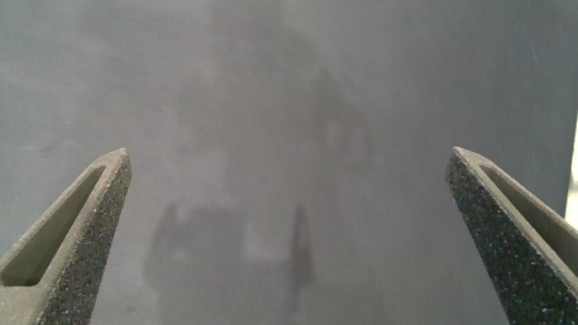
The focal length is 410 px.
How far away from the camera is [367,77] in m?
0.36

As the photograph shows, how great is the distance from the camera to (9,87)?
0.30 metres

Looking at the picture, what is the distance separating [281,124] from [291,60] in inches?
2.20

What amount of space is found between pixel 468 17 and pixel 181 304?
1.161 feet

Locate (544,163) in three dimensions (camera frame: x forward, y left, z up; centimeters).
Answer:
(39.3, -23.0, -0.2)

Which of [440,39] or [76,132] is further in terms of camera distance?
[440,39]

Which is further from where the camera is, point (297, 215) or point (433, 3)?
point (433, 3)

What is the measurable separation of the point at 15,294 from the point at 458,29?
402 mm

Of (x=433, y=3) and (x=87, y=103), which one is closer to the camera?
(x=87, y=103)

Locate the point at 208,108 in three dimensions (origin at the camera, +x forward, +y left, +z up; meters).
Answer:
(0.333, 0.067, 0.044)

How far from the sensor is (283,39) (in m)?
0.35

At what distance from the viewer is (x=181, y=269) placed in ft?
1.04

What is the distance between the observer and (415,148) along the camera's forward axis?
0.37 metres

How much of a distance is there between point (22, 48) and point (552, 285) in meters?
0.36

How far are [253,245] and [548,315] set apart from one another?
0.26 metres

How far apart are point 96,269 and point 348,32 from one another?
319 millimetres

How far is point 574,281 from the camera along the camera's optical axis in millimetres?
81

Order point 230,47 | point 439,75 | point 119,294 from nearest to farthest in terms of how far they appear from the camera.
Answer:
1. point 119,294
2. point 230,47
3. point 439,75

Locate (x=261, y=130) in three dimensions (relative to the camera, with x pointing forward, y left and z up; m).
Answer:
(0.341, 0.024, 0.026)

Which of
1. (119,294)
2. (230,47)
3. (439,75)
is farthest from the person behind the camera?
(439,75)

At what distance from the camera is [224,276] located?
32.4 centimetres

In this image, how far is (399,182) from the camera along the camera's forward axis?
36.2 centimetres

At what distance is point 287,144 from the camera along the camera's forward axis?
345mm
